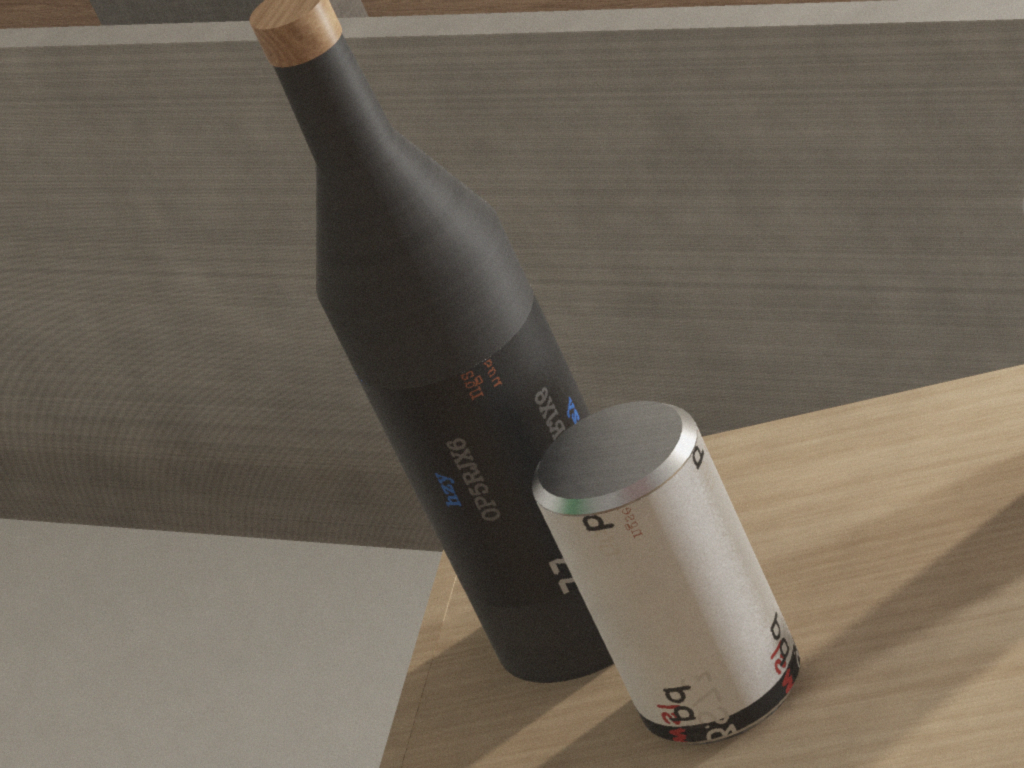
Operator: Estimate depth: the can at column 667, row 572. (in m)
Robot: 1.53m
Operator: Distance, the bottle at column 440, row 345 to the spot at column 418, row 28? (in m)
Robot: 0.72m
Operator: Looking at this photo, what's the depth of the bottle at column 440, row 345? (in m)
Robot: 1.57m
